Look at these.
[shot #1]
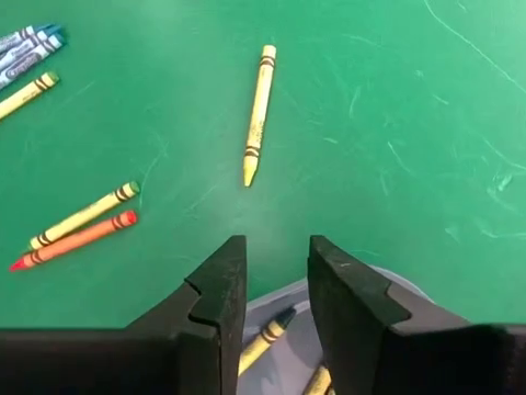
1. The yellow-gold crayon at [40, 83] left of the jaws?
Yep.
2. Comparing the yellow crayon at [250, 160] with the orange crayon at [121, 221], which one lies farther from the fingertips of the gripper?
The orange crayon.
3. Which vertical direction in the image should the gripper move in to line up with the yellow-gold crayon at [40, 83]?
Up.
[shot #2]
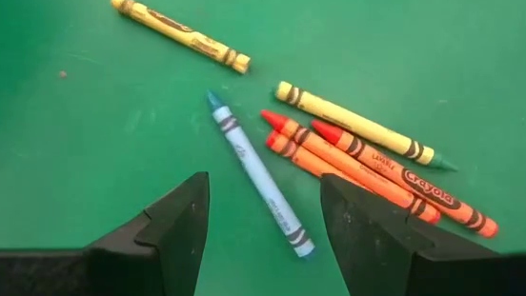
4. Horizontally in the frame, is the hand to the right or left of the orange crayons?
Left.
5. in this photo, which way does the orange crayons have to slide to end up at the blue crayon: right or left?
Left.
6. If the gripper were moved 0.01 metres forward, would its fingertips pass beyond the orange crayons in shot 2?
Nope.
